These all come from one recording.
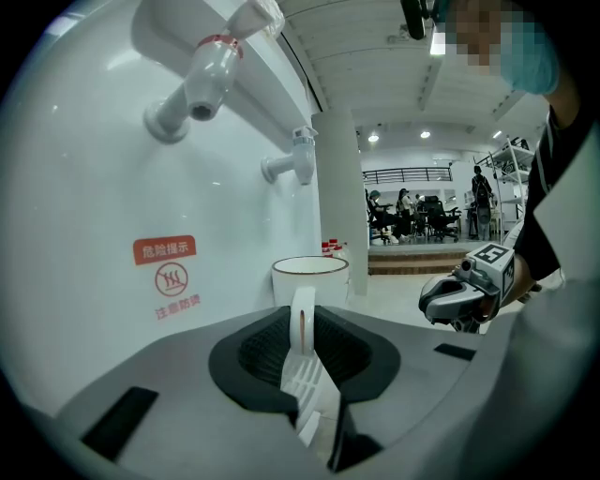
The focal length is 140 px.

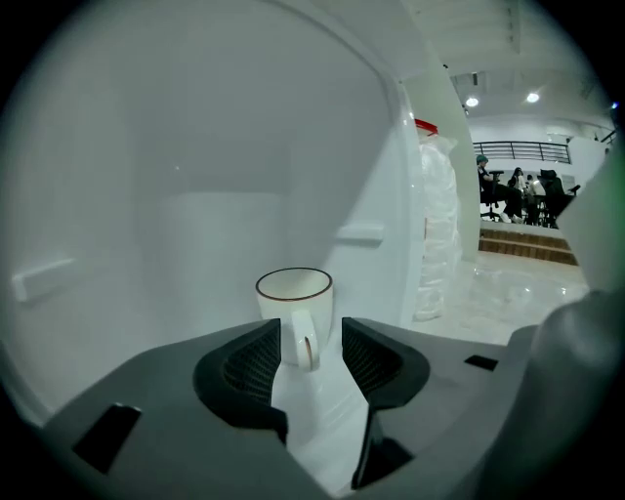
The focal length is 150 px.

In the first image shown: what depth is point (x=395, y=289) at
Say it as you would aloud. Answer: One hundred twenty-four centimetres.
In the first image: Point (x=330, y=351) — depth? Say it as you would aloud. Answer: Eight centimetres.
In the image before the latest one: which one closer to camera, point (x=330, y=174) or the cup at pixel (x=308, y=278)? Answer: The cup at pixel (x=308, y=278).
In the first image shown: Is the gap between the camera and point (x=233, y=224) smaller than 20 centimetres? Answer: Yes.
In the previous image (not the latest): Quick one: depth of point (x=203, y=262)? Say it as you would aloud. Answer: Nine centimetres.
